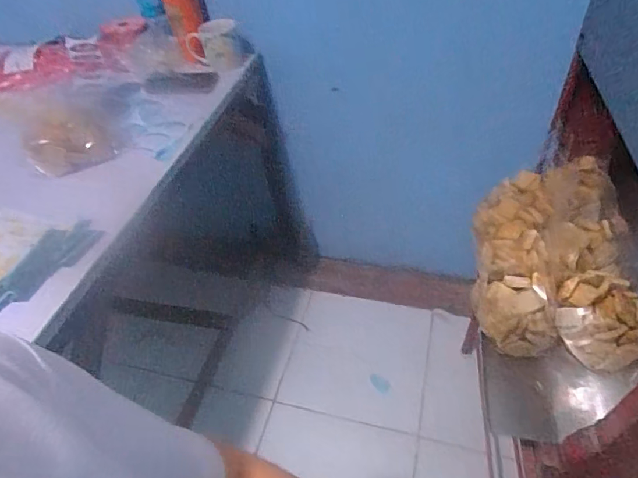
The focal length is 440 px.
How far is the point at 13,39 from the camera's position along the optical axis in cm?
132.6

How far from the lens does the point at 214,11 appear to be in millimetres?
1033

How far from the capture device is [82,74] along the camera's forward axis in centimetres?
116.2

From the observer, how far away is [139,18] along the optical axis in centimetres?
109.0

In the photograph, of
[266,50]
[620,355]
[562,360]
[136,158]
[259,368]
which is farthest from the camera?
[259,368]

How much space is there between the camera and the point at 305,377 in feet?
4.265

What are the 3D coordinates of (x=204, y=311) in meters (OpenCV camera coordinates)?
(-0.332, 0.211, 1.284)

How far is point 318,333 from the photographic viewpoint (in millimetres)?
1401

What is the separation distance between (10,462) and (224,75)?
1.000 metres

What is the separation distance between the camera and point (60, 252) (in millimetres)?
646

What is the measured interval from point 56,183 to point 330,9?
2.338ft

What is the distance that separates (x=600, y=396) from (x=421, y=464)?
2.008ft

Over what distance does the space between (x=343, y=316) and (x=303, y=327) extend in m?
0.135

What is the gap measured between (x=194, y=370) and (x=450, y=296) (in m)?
0.831

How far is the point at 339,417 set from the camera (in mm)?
1223

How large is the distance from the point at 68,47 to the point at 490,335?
1220mm

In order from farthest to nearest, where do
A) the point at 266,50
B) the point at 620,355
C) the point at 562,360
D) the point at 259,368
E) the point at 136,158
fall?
the point at 259,368, the point at 266,50, the point at 136,158, the point at 562,360, the point at 620,355

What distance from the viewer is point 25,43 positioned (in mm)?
1315

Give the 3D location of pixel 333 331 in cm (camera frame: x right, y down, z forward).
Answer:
(4.5, 29.4, 140.6)

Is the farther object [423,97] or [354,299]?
[354,299]

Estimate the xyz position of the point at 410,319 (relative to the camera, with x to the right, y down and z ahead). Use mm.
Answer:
(296, 262, 1446)

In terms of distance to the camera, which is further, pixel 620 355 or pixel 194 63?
pixel 194 63

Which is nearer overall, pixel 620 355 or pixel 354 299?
pixel 620 355
